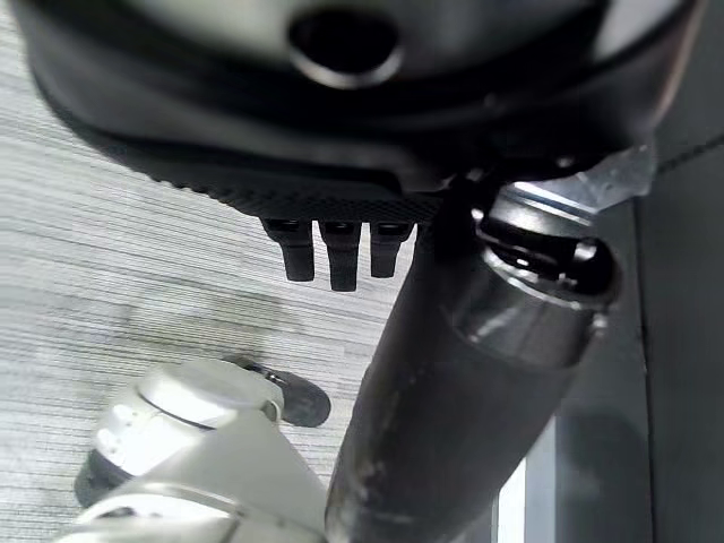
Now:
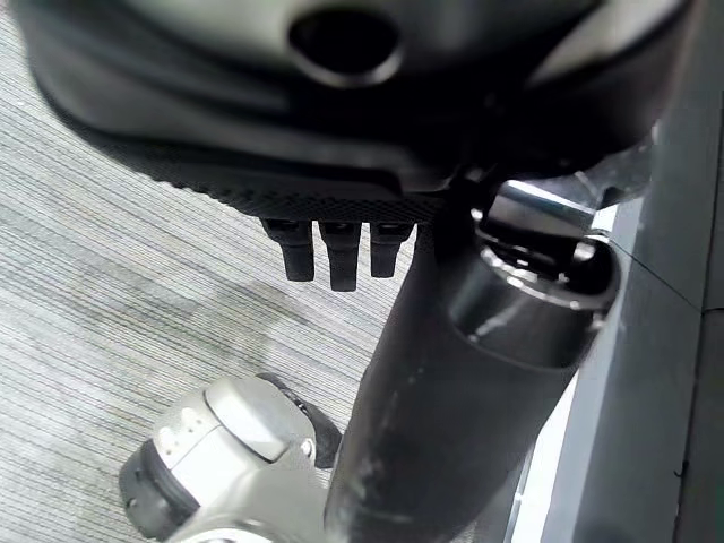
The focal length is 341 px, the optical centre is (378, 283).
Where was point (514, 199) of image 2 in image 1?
on the gripper
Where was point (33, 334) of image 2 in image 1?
out of view
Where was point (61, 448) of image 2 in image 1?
[43, 480]
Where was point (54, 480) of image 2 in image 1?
[47, 510]
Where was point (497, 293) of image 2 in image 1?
on the gripper
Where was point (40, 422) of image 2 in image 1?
[13, 463]
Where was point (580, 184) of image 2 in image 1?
on the gripper
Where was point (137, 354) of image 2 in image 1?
[86, 372]
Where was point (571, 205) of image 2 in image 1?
on the gripper
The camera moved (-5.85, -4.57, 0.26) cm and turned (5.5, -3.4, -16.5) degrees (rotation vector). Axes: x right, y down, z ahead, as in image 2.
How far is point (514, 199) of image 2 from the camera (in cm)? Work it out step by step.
Same point in image 1: it moves with the camera, so can't triangulate
Estimated depth ≈ 6.2 cm
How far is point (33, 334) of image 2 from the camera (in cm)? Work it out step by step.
Same point in image 1: out of view, so can't triangulate
Estimated depth ≈ 44.2 cm
